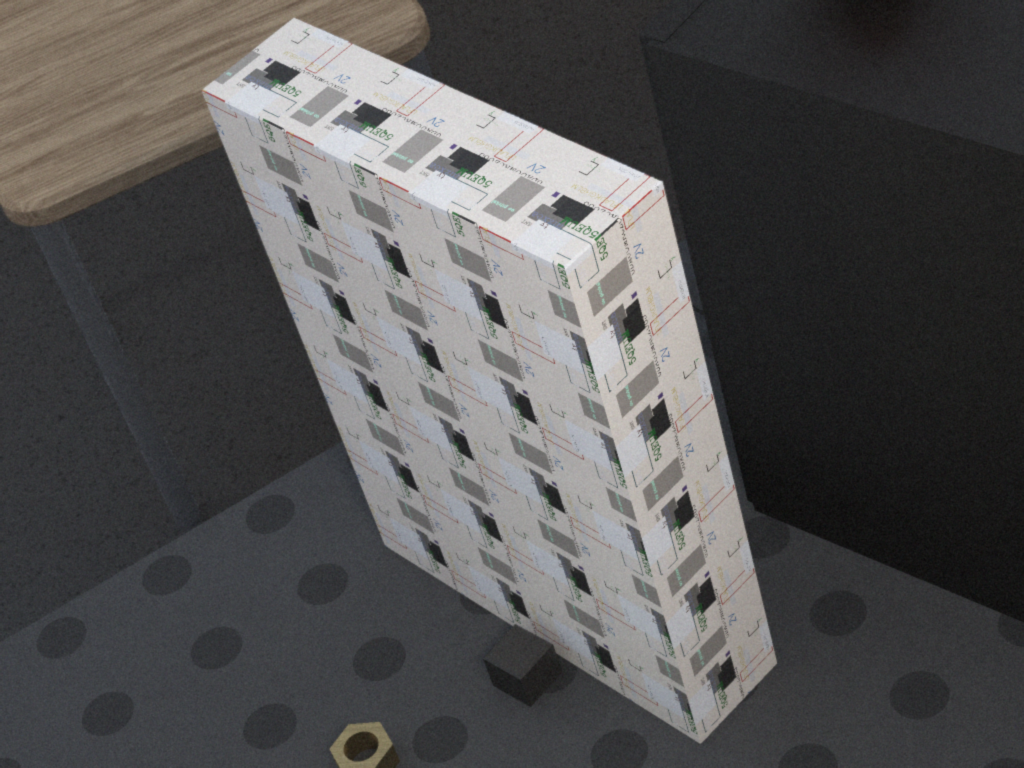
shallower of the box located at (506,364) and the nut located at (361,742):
the box
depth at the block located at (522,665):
1.07 m
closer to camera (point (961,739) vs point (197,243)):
point (961,739)
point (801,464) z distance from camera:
1.08 m
